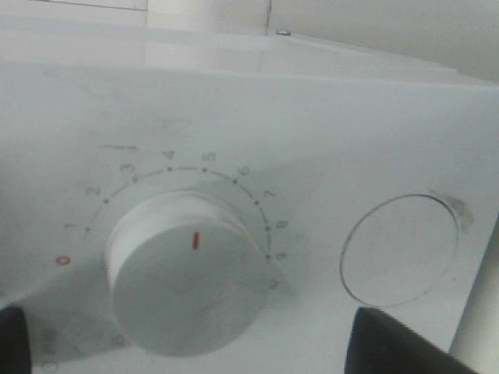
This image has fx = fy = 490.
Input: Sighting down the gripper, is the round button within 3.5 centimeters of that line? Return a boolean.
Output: false
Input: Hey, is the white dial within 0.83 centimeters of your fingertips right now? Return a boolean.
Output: false
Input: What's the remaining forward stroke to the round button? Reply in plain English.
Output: Measured along the approach axis, the fingertips are short of the round button by 2.2 centimeters.
